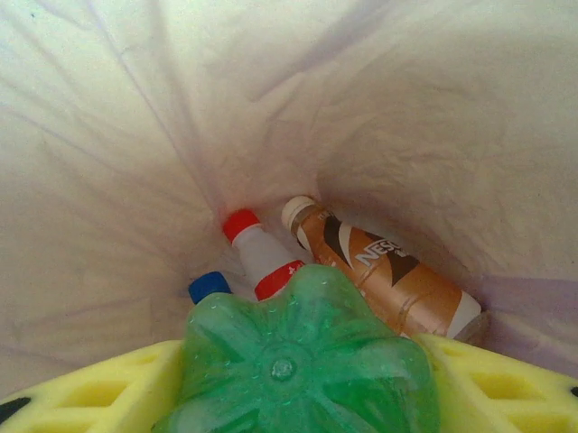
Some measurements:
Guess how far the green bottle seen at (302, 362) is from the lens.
Around 7.3 cm
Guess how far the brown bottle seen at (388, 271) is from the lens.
Around 21.6 cm
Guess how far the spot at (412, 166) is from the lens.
Around 18.1 cm
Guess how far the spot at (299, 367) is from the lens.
Around 7.2 cm
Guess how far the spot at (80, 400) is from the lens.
Around 7.0 cm
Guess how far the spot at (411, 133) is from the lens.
Around 15.5 cm
